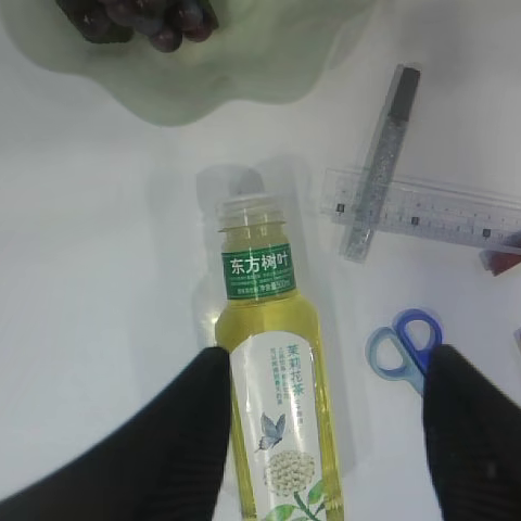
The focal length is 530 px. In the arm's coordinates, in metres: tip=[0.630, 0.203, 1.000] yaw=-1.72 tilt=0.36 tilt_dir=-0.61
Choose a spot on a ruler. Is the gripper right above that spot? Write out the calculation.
Ruler: pixel (444, 212)
Going straight down, the gripper lands at: (271, 283)
Gap right in the image ≈ 0.121 m
Gap up in the image ≈ 0.040 m
Image right, in the arm's axes = (cos(yaw), sin(yaw)) = (cos(-1.72), sin(-1.72)) = (-0.149, -0.989)
Image up, in the arm's axes = (-sin(yaw), cos(yaw)) = (0.989, -0.149)
Move = gap right · image right + gap up · image up = 0.121 · (-0.149, -0.989) + 0.040 · (0.989, -0.149) = (0.022, -0.126) m
New position = tip + move = (0.630, 0.203) + (0.022, -0.126) = (0.652, 0.077) m
Distance to move = √(0.022² + (-0.126)²) = 0.128 m
Lined up (within 0.02 m)? 0.128 ≥ 0.02, so no
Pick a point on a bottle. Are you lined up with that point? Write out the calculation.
Bottle: pixel (268, 326)
Going straight down, the gripper lands at: (271, 283)
Gap right in the image ≈ -0.002 m
Gap up in the image ≈ -0.022 m
Image right, in the arm's axes = (cos(yaw), sin(yaw)) = (cos(-1.72), sin(-1.72)) = (-0.149, -0.989)
Image up, in the arm's axes = (-sin(yaw), cos(yaw)) = (0.989, -0.149)
Move = gap right · image right + gap up · image up = -0.002 · (-0.149, -0.989) + (-0.022) · (0.989, -0.149) = (-0.021, 0.005) m
New position = tip + move = (0.630, 0.203) + (-0.021, 0.005) = (0.609, 0.208) m
Distance to move = √((-0.021)² + 0.005²) = 0.022 m
Lined up (within 0.02 m)? 0.022 ≥ 0.02, so no
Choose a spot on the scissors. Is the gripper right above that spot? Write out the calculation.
Scissors: pixel (416, 358)
Going straight down, the gripper lands at: (271, 283)
Gap right in the image ≈ 0.101 m
Gap up in the image ≈ -0.058 m
Image right, in the arm's axes = (cos(yaw), sin(yaw)) = (cos(-1.72), sin(-1.72)) = (-0.149, -0.989)
Image up, in the arm's axes = (-sin(yaw), cos(yaw)) = (0.989, -0.149)
Move = gap right · image right + gap up · image up = 0.101 · (-0.149, -0.989) + (-0.058) · (0.989, -0.149) = (-0.072, -0.091) m
New position = tip + move = (0.630, 0.203) + (-0.072, -0.091) = (0.558, 0.112) m
Distance to move = √((-0.072)² + (-0.091)²) = 0.116 m
Lined up (within 0.02 m)? 0.116 ≥ 0.02, so no
